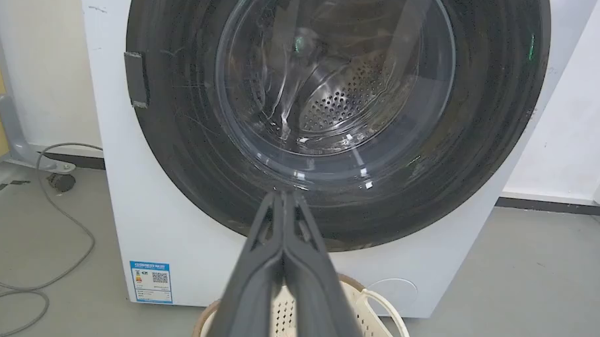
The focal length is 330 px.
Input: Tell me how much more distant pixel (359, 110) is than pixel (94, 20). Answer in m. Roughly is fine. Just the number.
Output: 0.13
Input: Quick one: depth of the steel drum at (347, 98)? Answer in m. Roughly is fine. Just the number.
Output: 0.50
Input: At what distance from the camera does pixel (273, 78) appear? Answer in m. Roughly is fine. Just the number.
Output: 0.47
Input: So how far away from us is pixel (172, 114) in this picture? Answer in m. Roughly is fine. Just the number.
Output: 0.41
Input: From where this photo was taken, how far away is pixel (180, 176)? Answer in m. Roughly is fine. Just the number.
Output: 0.45
